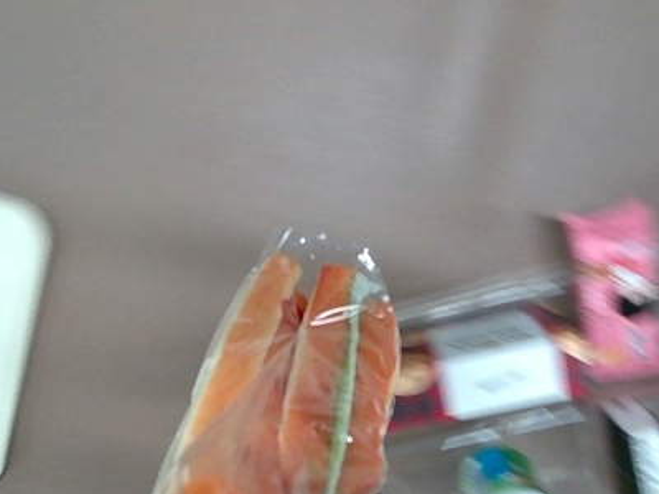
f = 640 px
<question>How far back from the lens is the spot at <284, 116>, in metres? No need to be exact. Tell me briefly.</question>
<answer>The spot at <284, 116> has a depth from the camera of 0.51 metres.</answer>
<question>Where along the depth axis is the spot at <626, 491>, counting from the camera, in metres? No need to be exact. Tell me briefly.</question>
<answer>From the lens, the spot at <626, 491> is about 0.40 metres away.</answer>
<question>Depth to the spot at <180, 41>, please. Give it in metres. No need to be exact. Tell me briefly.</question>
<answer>The z-distance from the camera to the spot at <180, 41> is 0.51 metres.</answer>
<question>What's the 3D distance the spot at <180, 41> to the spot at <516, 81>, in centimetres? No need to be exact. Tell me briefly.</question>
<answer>Measured in 3D, the distance from the spot at <180, 41> to the spot at <516, 81> is 27 centimetres.</answer>
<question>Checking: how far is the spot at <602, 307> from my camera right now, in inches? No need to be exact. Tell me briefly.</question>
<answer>Seen from the camera, the spot at <602, 307> lies at a depth of 18 inches.</answer>
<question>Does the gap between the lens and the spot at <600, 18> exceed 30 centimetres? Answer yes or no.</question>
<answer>yes</answer>
